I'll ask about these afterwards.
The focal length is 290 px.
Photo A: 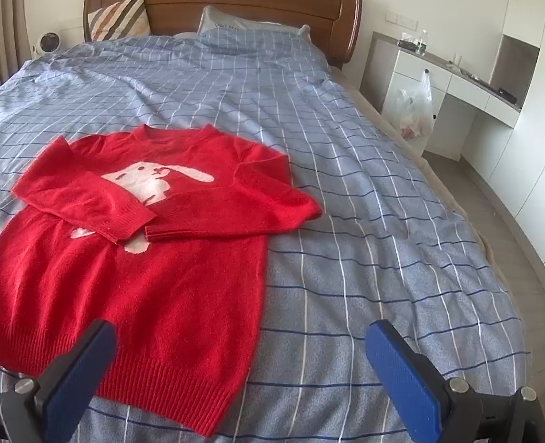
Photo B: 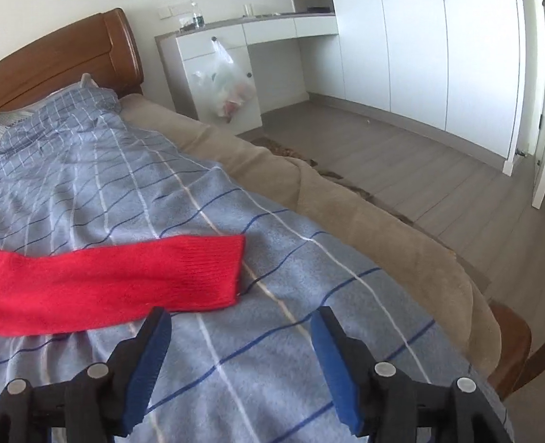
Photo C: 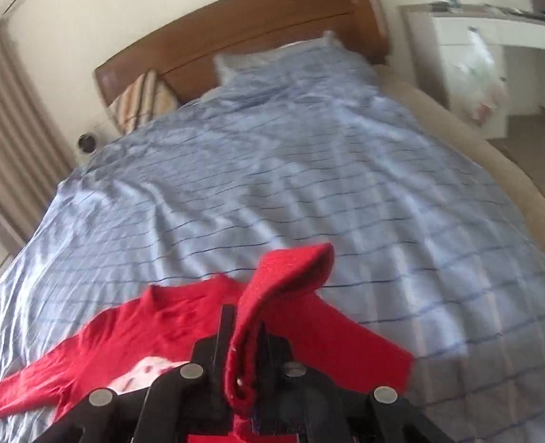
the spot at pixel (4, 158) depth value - 55.5 inches
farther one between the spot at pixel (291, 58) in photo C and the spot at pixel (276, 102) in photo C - the spot at pixel (291, 58) in photo C
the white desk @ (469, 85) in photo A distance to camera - 56.1 inches
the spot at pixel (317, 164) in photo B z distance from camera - 58.9 inches
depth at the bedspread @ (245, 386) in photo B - 5.2 inches
